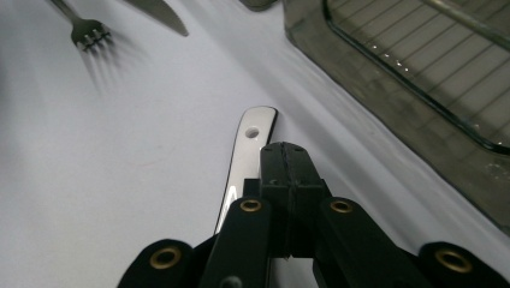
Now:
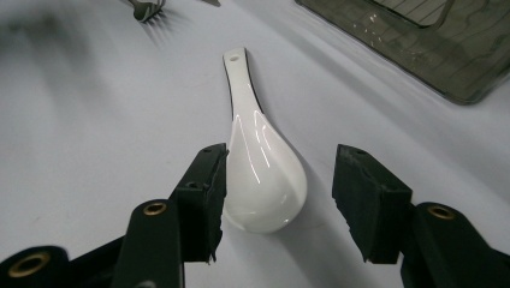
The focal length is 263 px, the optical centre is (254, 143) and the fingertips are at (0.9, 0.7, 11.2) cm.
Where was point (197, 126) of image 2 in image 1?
[142, 234]
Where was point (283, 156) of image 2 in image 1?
out of view
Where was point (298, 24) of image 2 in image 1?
[292, 78]
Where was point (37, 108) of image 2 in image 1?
out of view
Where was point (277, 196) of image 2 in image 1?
out of view
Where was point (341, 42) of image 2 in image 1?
[349, 114]
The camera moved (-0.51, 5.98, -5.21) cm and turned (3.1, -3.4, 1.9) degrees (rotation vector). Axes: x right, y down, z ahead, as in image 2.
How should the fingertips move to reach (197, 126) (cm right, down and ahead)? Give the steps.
In image 1: (142, 234)
Lens distortion: small
Corrected for the turn = (142, 234) rotated by (-3.1, 3.4, -1.9) degrees = (161, 251)
Shift in y = 251 − 126 = 125 px
Pixels from centre = 251 − 143 = 108 px
Depth = (focal length × move down − pixels from centre × move ahead) / shift = (263 × 5.98 − 108 × (-5.21)) / 125 = (1572.74 − (-562.68)) / 125 = 2135.42 / 125 = 17.1 cm
Right of the camera = (x − centre x) × depth / focal length = (197 − 254) × 17.1 / 263 = -3.7 cm
Down from the camera = (y − centre y) × depth / focal length = (126 − 143) × 17.1 / 263 = -1.1 cm
From the fingertips = (right, down, depth) − fingertips = (-3.7, -1.1, 17.1) − (0.9, 0.7, 11.2) = (-4.6, -1.8, 5.9) cm
Is that point where the fingertips would close? no
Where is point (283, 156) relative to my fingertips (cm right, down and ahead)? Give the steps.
In image 1: out of view, so can't triangulate
Estimated depth ≈ 12.4 cm
Right of the camera = (x − centre x) × depth / focal length = (283 − 254) × 12.4 / 263 = 1.4 cm
Down from the camera = (y − centre y) × depth / focal length = (156 − 143) × 12.4 / 263 = 0.6 cm
From the fingertips = (right, down, depth) − fingertips = (1.4, 0.6, 12.4) − (0.9, 0.7, 11.2) = (0.5, -0.1, 1.2) cm
Is that point where the fingertips would close? maybe
